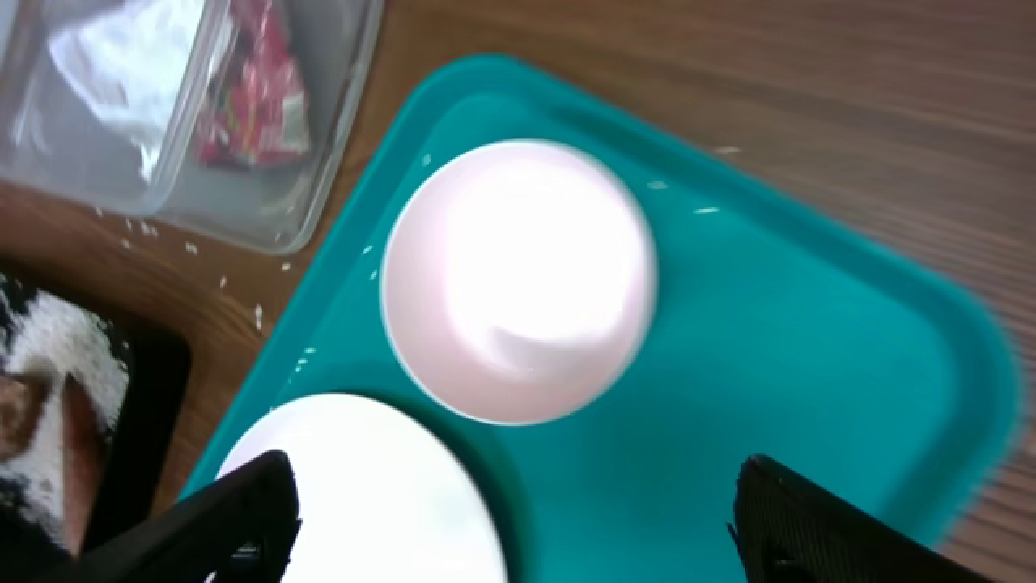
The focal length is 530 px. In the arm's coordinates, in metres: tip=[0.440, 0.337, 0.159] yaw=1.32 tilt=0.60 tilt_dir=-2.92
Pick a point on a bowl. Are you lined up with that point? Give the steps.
Bowl: at (518, 277)
Going straight down, the gripper lands at: (615, 395)
Offset right in the picture: about -0.045 m
Offset up in the picture: about 0.056 m
Picture right, in the arm's axes = (cos(yaw), sin(yaw)) = (cos(1.32), sin(1.32)) = (0.248, 0.969)
Picture up, in the arm's axes = (-sin(yaw), cos(yaw)) = (-0.969, 0.248)
Move = offset right * picture right + offset up * picture up = -0.045 * (0.248, 0.969) + 0.056 * (-0.969, 0.248) = (-0.065, -0.030) m
New position = tip + move = (0.440, 0.337) + (-0.065, -0.030) = (0.375, 0.307) m
Length of the move = sqrt((-0.065)^2 + (-0.030)^2) = 0.072 m
Lined up (within 0.02 m)? 0.072 >= 0.02, so no
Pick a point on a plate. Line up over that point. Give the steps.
Plate: at (373, 485)
Going straight down, the gripper lands at: (615, 395)
Offset right in the picture: about -0.126 m
Offset up in the picture: about -0.051 m
Picture right, in the arm's axes = (cos(yaw), sin(yaw)) = (cos(1.32), sin(1.32)) = (0.248, 0.969)
Picture up, in the arm's axes = (-sin(yaw), cos(yaw)) = (-0.969, 0.248)
Move = offset right * picture right + offset up * picture up = -0.126 * (0.248, 0.969) + (-0.051) * (-0.969, 0.248) = (0.018, -0.135) m
New position = tip + move = (0.440, 0.337) + (0.018, -0.135) = (0.458, 0.202) m
Length of the move = sqrt(0.018^2 + (-0.135)^2) = 0.136 m
Lined up before moving (within 0.02 m)? 0.136 >= 0.02, so no
